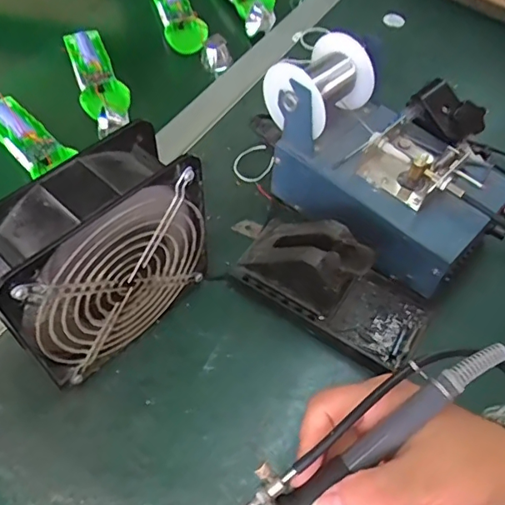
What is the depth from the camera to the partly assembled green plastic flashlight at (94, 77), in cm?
58.5
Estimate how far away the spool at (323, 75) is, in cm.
42.4
